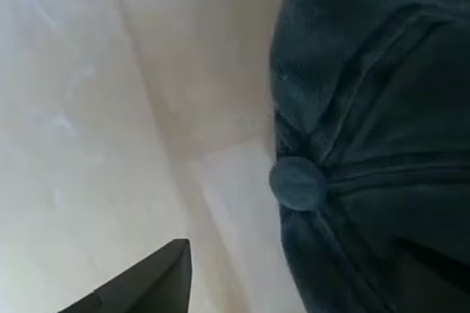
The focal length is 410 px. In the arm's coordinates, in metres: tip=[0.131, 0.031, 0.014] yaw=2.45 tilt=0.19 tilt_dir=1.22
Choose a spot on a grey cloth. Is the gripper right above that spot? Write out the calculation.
Grey cloth: pixel (460, 54)
Spot straight below the gripper: (279, 225)
Offset right in the picture ≈ 0.042 m
Offset up in the picture ≈ 0.049 m
Picture right, in the arm's axes = (cos(yaw), sin(yaw)) = (cos(2.45), sin(2.45)) = (-0.770, 0.638)
Picture up, in the arm's axes = (-sin(yaw), cos(yaw)) = (-0.638, -0.770)
Move = offset right * picture right + offset up * picture up = 0.042 * (-0.770, 0.638) + 0.049 * (-0.638, -0.770) = (-0.064, -0.011) m
Goal = tip + move = (0.131, 0.031) + (-0.064, -0.011) = (0.067, 0.020) m
Distance to move = sqrt((-0.064)^2 + (-0.011)^2) = 0.065 m
Lined up (within 0.02 m)? 0.065 >= 0.02, so no
